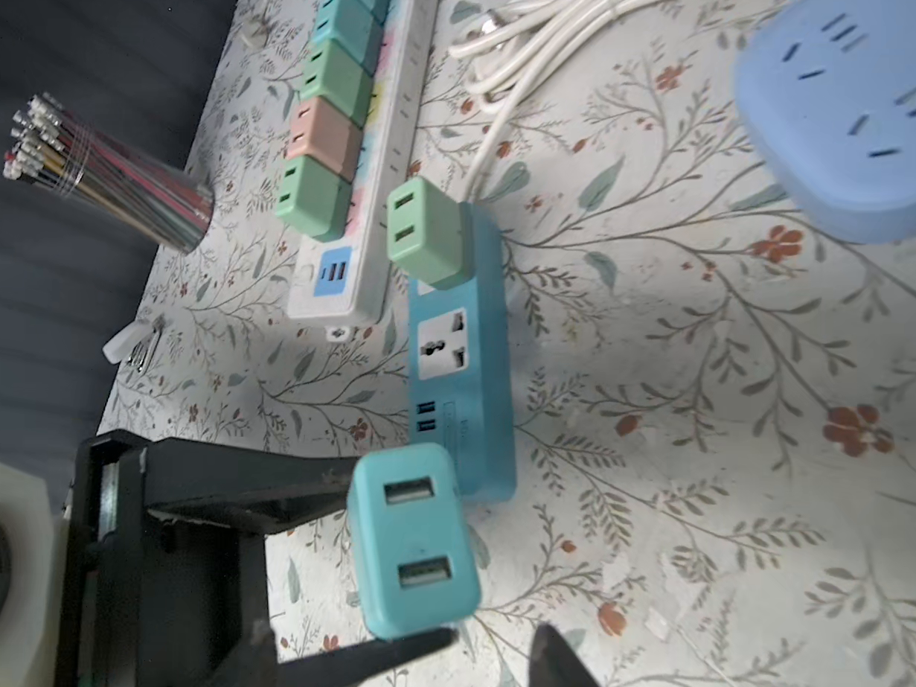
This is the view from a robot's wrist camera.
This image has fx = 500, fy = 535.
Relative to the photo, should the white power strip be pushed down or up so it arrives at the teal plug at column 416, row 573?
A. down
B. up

A

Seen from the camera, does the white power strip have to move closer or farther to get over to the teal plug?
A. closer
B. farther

A

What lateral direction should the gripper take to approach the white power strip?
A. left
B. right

A

